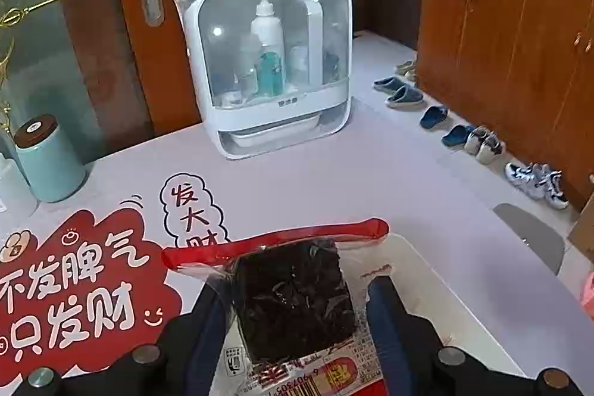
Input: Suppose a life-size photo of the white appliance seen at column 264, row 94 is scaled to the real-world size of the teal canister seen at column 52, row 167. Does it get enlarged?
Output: no
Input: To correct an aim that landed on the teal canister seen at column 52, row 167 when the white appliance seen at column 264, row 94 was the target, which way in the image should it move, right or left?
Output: right
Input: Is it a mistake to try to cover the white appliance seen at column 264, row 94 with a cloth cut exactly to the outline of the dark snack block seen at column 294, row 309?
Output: yes
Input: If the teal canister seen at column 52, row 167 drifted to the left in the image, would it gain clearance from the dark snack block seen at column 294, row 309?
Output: yes
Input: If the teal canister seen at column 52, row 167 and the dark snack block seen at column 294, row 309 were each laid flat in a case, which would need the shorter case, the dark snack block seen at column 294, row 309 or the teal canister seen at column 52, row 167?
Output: the dark snack block
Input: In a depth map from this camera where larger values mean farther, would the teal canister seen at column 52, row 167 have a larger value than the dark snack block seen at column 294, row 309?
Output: yes
